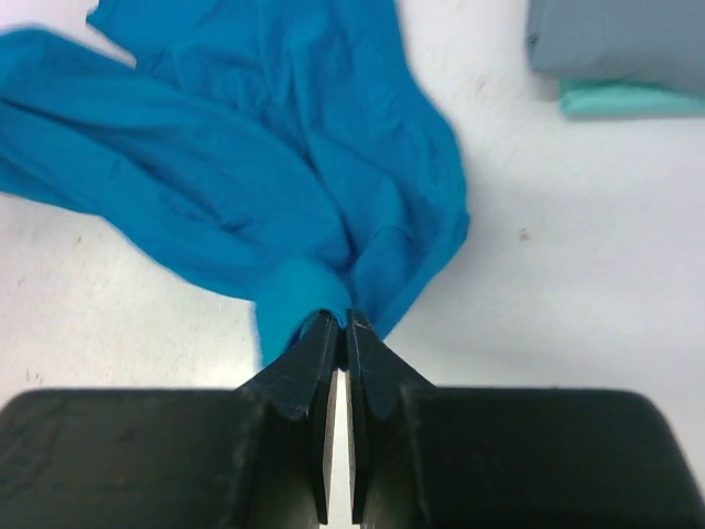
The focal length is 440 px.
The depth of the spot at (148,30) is 44 cm.
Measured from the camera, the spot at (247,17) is 42 cm away.
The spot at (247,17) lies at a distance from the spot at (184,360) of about 34 cm.
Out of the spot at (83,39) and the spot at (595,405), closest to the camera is the spot at (595,405).
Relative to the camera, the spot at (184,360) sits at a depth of 42 cm.
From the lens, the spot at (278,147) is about 40 cm away.
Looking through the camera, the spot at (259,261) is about 40 cm away.
